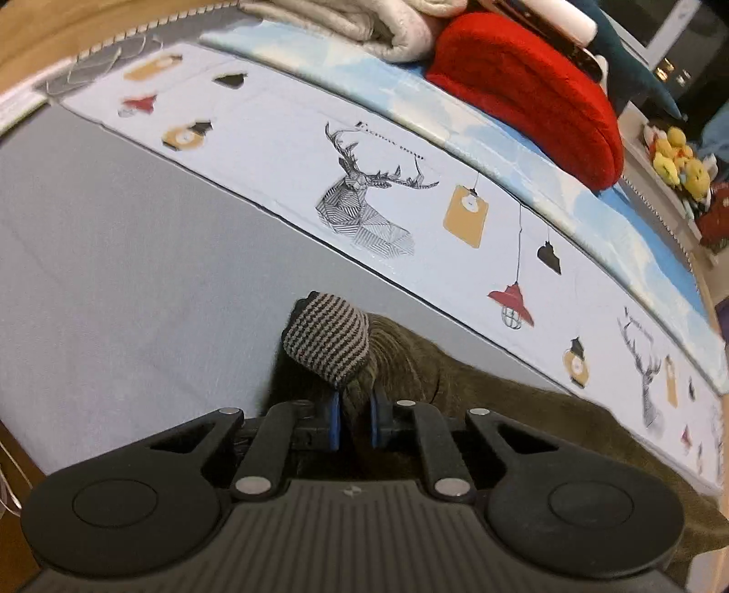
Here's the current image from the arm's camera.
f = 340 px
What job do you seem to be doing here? I seem to be handling a dark olive piece of clothing or cloth that is lying on a bed, perhaps to fold or tidy it.
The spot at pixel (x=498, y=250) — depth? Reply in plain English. Seen from the camera, the spot at pixel (x=498, y=250) lies at a depth of 446 mm.
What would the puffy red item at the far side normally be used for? It looks like a cushion or pillow, which is normally used for resting against or laying your head on.
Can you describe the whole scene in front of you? I'm looking down at a bed with a plain grey area and a white band printed with deer, hanging lamps and tags. A crumpled dark olive cloth with a striped knitted part lies near my black gripper. At the far side are a red cushion, some pale rolled-up bedding and a few small yellow soft toys.
